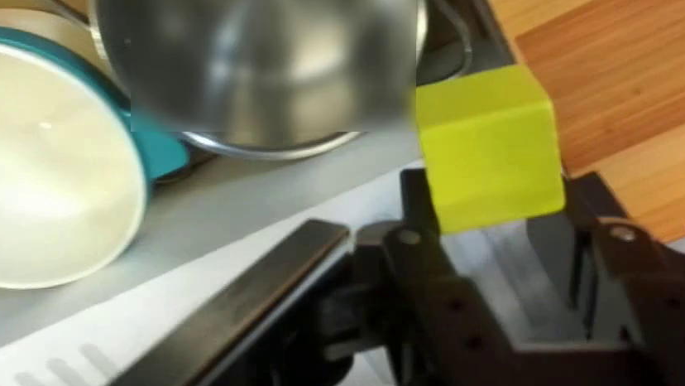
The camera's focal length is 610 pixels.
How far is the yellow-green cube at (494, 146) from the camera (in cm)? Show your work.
True size ≈ 3.0 cm
Edge pixels: (424, 161), (558, 134)
Apparent size = √((558 - 424)² + (161 - 134)²) = 137 px
Depth = focal length × true size / apparent size = 610 × 3.0 / 137 = 13.4 cm
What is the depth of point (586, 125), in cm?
22.3
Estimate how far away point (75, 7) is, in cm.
28.6
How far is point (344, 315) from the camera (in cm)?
11.7
